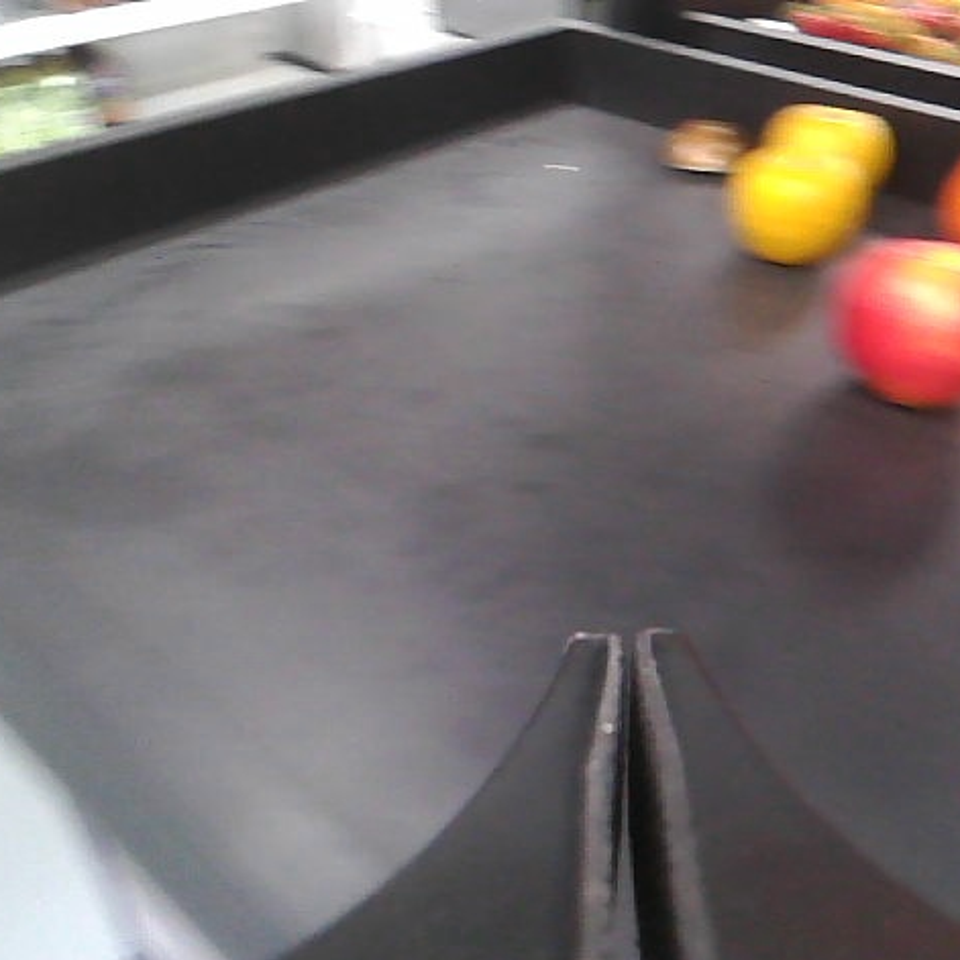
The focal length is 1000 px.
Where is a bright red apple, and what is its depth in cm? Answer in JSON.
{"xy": [934, 316], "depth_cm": 52.4}
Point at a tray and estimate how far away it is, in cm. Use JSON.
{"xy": [382, 386], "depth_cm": 58.2}
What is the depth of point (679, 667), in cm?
10.6
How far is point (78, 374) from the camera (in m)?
0.580
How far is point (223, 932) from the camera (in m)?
0.291
